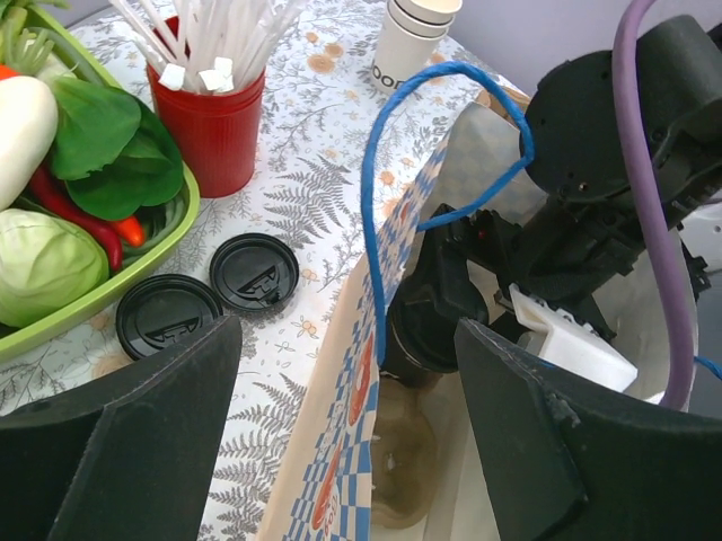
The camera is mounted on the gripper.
the surface at (x=204, y=400) camera range: 4.6 in.
foreground pick, the surface at (x=432, y=420) vs the surface at (x=503, y=345): The surface at (x=503, y=345).
distance from camera to the surface at (x=142, y=429): 3.2 in.
closer one (the surface at (x=530, y=86), the surface at (x=349, y=207)): The surface at (x=349, y=207).
sensor-to-surface at (x=193, y=490) distance: 4.3 in.
spatial distance the surface at (x=204, y=400) to the surface at (x=142, y=429): 1.4 in.
line length the surface at (x=530, y=86) to the surface at (x=432, y=420): 24.9 in.
